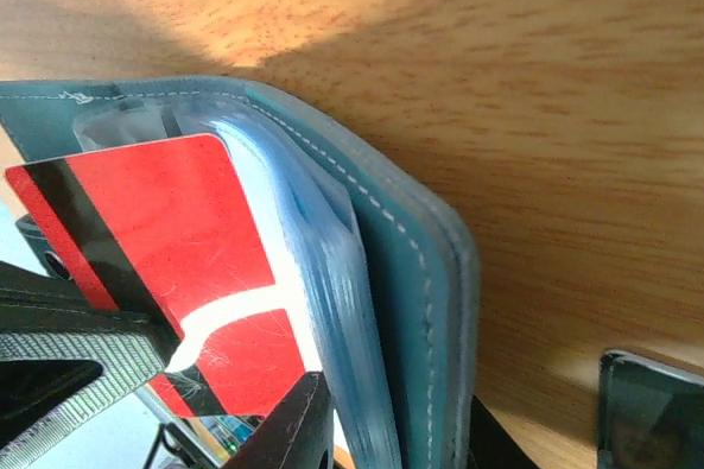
pointing line of jaws within 2.7 cm of the red credit card at pixel column 148, row 223
(yes/no)
Answer: no
